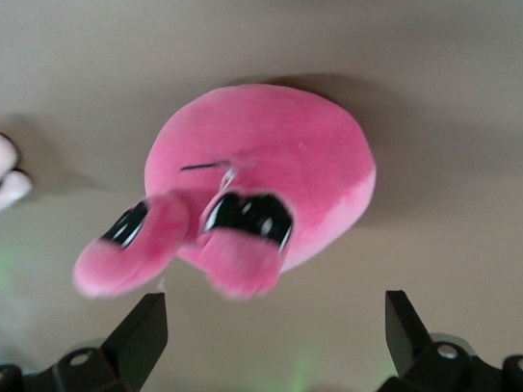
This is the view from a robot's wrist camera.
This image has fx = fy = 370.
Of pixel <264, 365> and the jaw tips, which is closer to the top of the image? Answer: the jaw tips
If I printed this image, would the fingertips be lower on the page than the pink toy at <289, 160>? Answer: yes
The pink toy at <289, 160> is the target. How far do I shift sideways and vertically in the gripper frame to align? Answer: right 0.4 centimeters / up 5.2 centimeters
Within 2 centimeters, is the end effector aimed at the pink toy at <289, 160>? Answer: no
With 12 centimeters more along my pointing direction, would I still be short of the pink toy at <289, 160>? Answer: no
